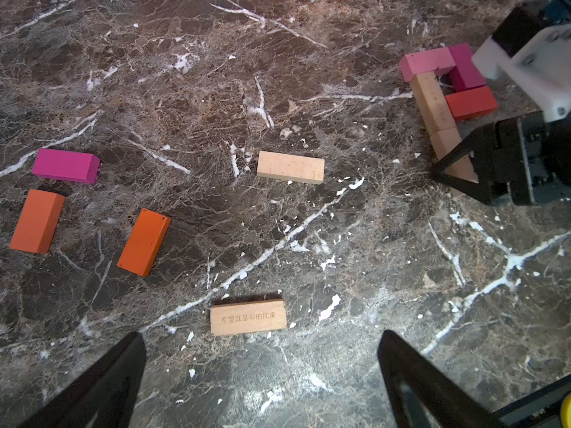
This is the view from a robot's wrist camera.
the magenta block near (65, 165) - width ... 1.2 inches
est. length of the printed tan block near (248, 317) ... 2.9 inches
straight-line distance the magenta block near (65, 165) to the pink block near (426, 63) ... 17.6 inches
the magenta block near (65, 165) depth (from camera) ... 10.3 inches
